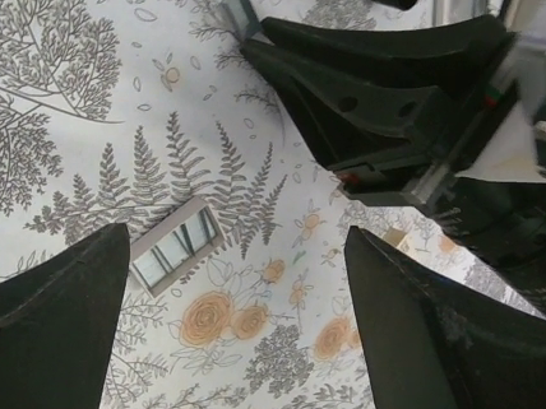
[request] quick check: the surface at [255, 51] or the surface at [331, 176] closer to cam? Reply in plain English.
[reply] It looks like the surface at [255, 51] is nearer.
[request] Which is nearer to the camera, would you say: the surface at [457, 111] or the surface at [114, 33]? Reply in plain English.
[reply] The surface at [457, 111], by the look of it.
[request] Find the depth of the surface at [197, 207]. Reply in plain English.
[reply] It's 27.1 cm away.
[request] Which sits in front relative to the camera, the surface at [153, 258] or the surface at [280, 367]? Reply in plain English.
[reply] The surface at [153, 258] sits closer.
